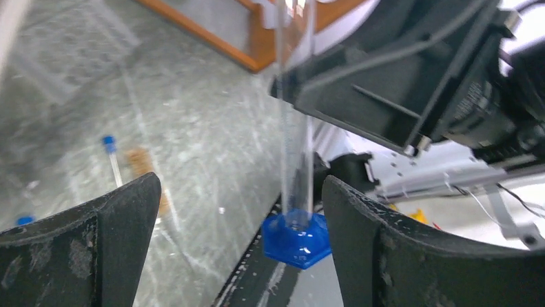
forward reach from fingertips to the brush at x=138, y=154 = 0.153 m
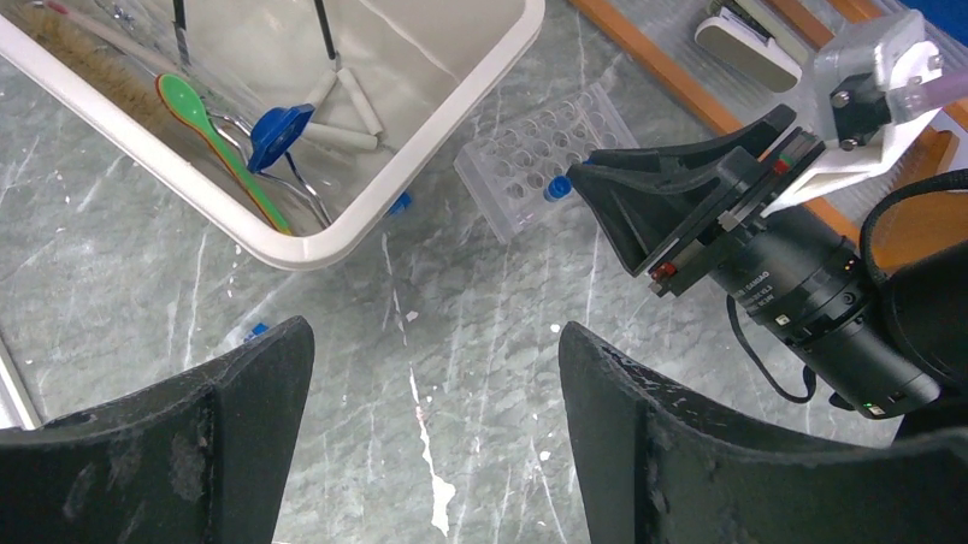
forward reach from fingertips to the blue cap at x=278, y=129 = 0.177 m
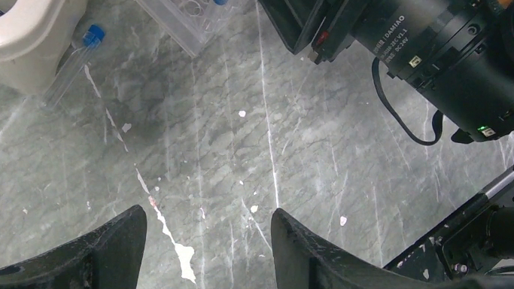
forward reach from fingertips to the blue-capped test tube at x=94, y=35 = 0.181 m
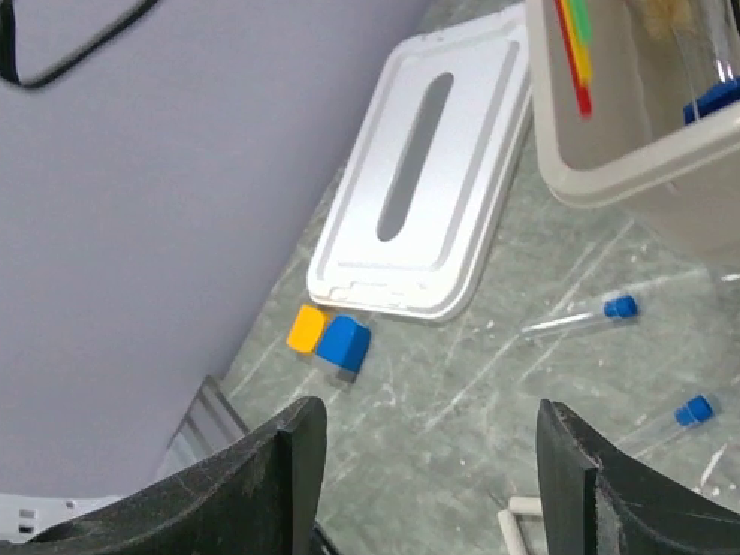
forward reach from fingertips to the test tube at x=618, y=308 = 0.189 m
